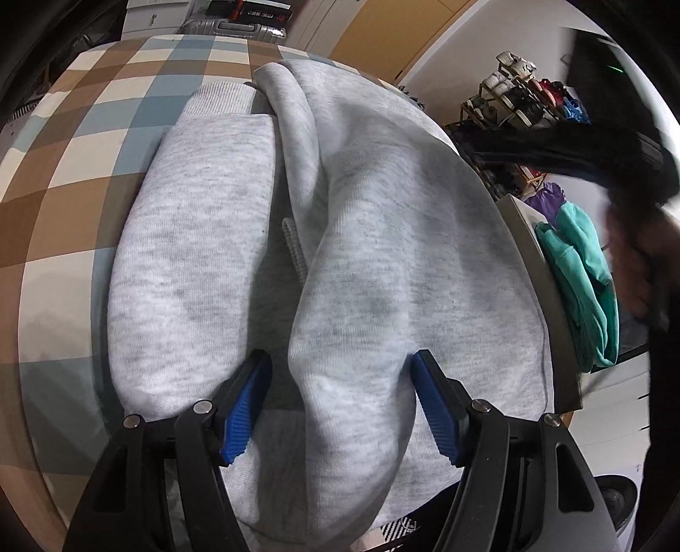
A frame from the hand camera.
Q1. camera to the shoe rack near <510, 98> distance pls
A1. 92.8 centimeters

Q2. From the camera, how far is the point at <330, 289>?
A2. 10.4 centimeters

Q3. What's the range from the camera to the point at <184, 334>?
A3. 9.5 centimeters

Q4. Of the two, the point at <555, 236> and the point at <263, 343>, which is closest to the camera?
A4. the point at <263, 343>

